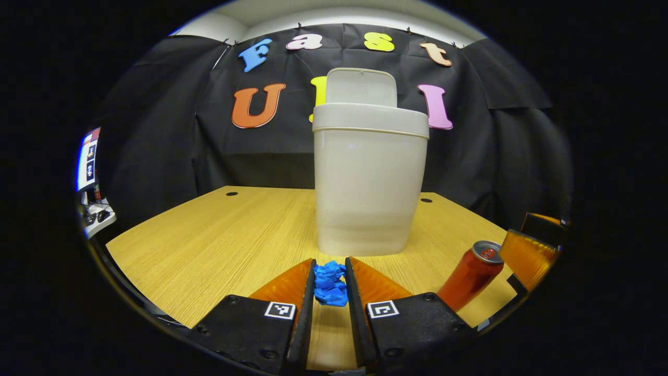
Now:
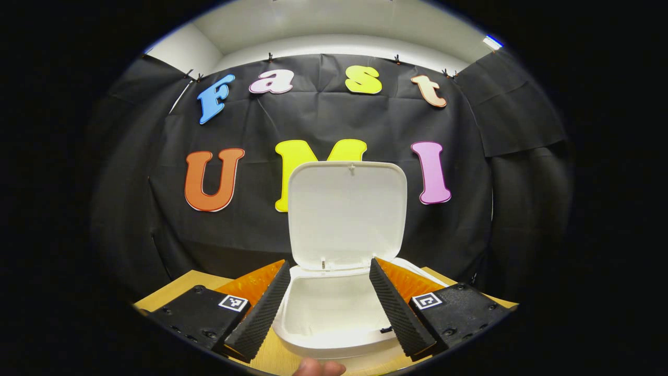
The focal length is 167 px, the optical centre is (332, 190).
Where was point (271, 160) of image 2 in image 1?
[307, 89]
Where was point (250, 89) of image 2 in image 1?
[287, 47]
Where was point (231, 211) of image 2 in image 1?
[272, 125]
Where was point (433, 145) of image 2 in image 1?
[437, 88]
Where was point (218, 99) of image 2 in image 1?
[259, 55]
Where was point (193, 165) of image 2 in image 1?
[241, 98]
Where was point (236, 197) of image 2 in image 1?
[277, 114]
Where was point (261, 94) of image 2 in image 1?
[296, 49]
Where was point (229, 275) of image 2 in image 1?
[264, 182]
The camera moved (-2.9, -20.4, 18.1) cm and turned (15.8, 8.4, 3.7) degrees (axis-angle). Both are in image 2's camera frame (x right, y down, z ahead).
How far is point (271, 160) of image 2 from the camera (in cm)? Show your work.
In image 1: (307, 89)
Lens distortion: too large to triangulate
Depth by eye ≈ 56.7 cm
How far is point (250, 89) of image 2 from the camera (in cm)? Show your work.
In image 1: (287, 47)
Lens distortion: too large to triangulate
Depth by eye ≈ 56.9 cm
